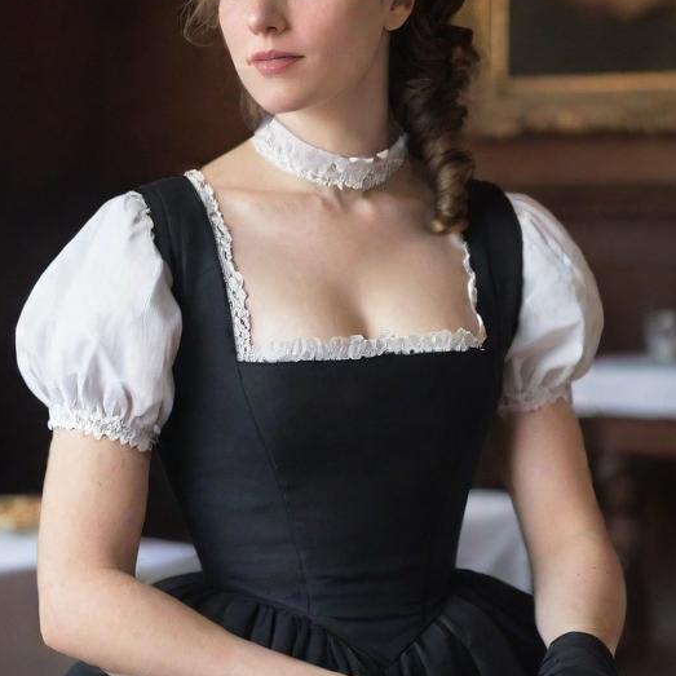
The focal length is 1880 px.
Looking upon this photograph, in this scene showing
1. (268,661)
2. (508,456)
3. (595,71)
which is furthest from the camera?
(595,71)

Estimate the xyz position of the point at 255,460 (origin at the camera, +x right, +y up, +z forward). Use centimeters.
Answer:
(-7, -10, 158)

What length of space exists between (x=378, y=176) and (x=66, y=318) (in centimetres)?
34

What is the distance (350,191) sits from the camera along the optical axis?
1.72 meters

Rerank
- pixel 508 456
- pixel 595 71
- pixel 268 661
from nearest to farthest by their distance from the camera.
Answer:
1. pixel 268 661
2. pixel 508 456
3. pixel 595 71

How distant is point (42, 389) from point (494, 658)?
447 millimetres

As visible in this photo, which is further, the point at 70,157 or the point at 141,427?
the point at 70,157

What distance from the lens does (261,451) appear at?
5.19 feet

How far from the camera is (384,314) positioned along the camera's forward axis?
164cm

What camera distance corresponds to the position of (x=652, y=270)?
5.60 m

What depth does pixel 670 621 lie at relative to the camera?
559cm

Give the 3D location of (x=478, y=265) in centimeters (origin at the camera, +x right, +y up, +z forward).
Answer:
(13, 7, 173)

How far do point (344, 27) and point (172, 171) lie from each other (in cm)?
470

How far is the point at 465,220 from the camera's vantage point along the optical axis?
174 cm

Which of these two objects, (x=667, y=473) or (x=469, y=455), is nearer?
(x=469, y=455)

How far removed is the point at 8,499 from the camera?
3438 millimetres

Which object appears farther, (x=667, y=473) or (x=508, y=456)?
(x=667, y=473)

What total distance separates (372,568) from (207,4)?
0.55 m

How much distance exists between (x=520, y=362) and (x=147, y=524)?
4685 millimetres

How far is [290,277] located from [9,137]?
460 cm

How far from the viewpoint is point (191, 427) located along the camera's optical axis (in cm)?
160

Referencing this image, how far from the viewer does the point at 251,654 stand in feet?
4.77

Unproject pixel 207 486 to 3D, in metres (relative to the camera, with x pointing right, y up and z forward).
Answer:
(-0.11, -0.13, 1.61)
